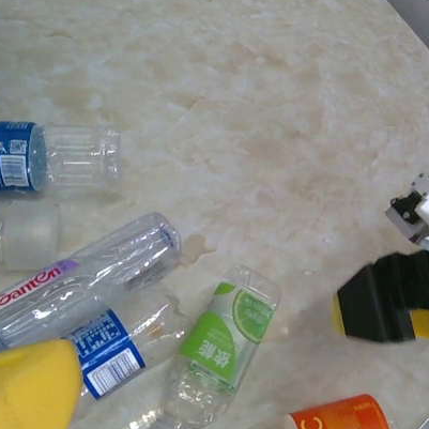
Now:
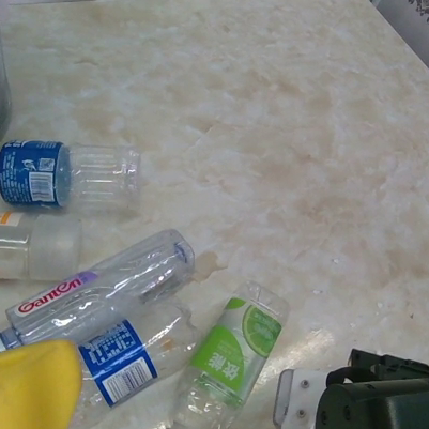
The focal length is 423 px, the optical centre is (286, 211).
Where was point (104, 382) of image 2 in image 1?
[89, 375]
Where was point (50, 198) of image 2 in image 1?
[24, 182]
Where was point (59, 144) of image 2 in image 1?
[31, 125]
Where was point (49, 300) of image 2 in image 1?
[27, 291]
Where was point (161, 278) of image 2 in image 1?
[146, 264]
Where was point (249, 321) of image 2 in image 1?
[240, 306]
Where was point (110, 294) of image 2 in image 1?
[93, 283]
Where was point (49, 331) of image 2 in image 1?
[28, 323]
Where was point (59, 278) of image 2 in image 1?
[37, 267]
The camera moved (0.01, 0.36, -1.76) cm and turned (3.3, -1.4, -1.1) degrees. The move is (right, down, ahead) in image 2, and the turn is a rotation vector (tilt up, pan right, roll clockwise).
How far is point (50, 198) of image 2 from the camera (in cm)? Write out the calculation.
Same point in image 1: (24, 182)
Lens distortion: small
Corrected for the turn = (24, 182) rotated by (-3.3, 1.4, 1.1) degrees = (39, 202)
Parallax in x = 39 - 50 = -11 px
Pixels from centre = 39 - 286 = -247 px
Depth = (focal length * move right - pixels from centre * move ahead) / parallax = (423 * 0.01 - (-247) * (-1.76)) / (-11) = (4.23 - 434.72) / (-11) = -430.49 / (-11) = 39.1 cm
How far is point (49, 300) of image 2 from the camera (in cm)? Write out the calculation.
Same point in image 1: (27, 291)
Lens distortion: small
Corrected for the turn = (27, 291) rotated by (-3.3, 1.4, 1.1) degrees = (36, 310)
Parallax in x = 36 - 49 = -13 px
Pixels from centre = 36 - 286 = -250 px
Depth = (focal length * move right - pixels from centre * move ahead) / parallax = (423 * 0.01 - (-250) * (-1.76)) / (-13) = (4.23 - 440) / (-13) = -435.77 / (-13) = 33.5 cm
